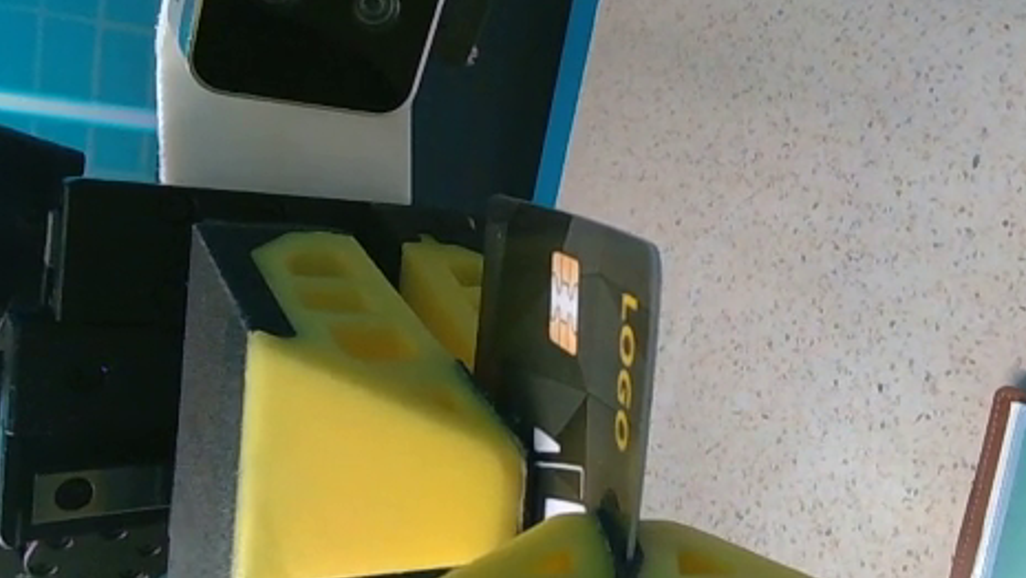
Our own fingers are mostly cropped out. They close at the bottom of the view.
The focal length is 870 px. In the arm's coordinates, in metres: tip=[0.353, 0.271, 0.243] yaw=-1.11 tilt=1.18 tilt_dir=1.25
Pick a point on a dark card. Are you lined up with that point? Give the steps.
Dark card: at (596, 334)
Spot straight below the gripper: right of the picture
Offset right in the picture ≈ 0.003 m
Offset up in the picture ≈ 0.024 m
Picture right, in the arm's axes = (cos(yaw), sin(yaw)) = (cos(-1.11), sin(-1.11)) = (0.445, -0.896)
Picture up, in the arm's axes = (-sin(yaw), cos(yaw)) = (0.896, 0.445)
Move = offset right × picture right + offset up × picture up = 0.003 × (0.445, -0.896) + 0.024 × (0.896, 0.445) = (0.023, 0.008) m
Target = tip + move = (0.353, 0.271) + (0.023, 0.008) = (0.376, 0.279) m
Length of the move = √(0.023² + 0.008²) = 0.024 m
Lined up (within 0.02 m)? 0.024 ≥ 0.02, so no
